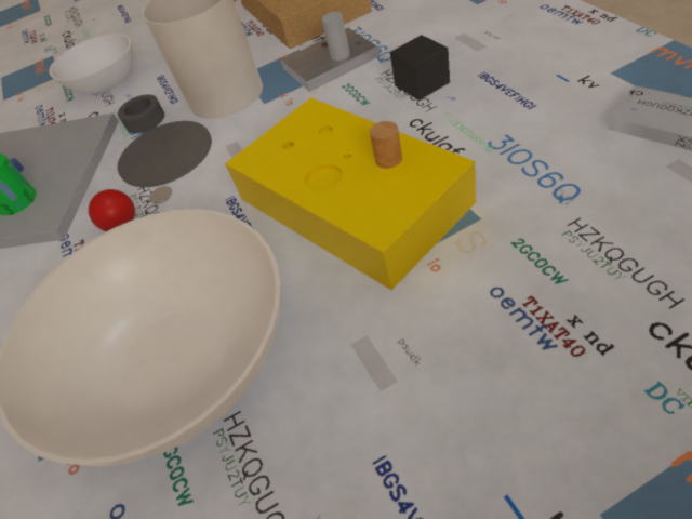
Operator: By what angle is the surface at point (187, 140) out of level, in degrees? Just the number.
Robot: 0
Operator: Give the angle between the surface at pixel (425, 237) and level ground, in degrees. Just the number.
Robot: 90
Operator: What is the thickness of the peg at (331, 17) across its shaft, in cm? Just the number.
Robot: 2.2
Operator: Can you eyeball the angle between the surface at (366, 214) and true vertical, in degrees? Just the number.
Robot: 90
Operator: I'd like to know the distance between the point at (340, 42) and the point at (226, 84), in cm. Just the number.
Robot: 13.1
